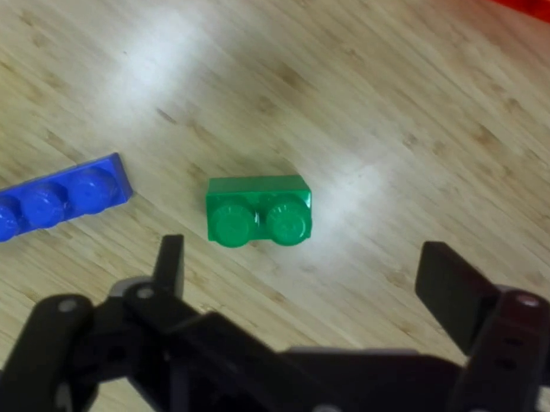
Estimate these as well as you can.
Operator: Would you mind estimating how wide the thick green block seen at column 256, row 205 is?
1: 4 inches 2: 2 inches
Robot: 2
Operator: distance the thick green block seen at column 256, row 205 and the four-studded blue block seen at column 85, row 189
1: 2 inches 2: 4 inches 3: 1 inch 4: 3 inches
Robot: 2
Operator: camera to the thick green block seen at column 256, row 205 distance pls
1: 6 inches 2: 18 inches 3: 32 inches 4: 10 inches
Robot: 4
